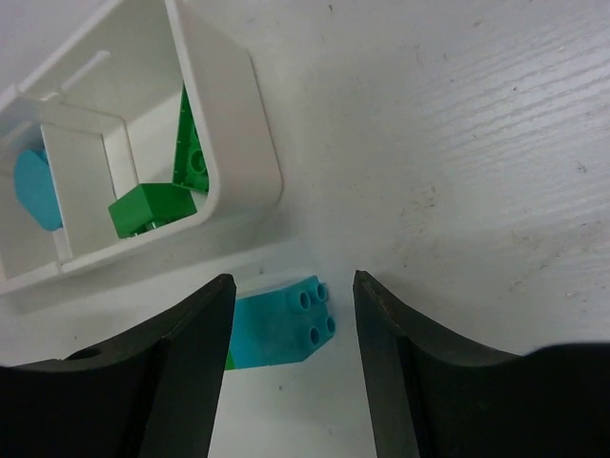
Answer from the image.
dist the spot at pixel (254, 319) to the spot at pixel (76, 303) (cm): 19.9
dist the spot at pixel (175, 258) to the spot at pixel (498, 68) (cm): 19.4
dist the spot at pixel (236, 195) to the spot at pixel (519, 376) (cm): 12.0
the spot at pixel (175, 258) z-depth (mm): 231
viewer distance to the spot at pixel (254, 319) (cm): 16.7
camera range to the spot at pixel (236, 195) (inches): 5.7
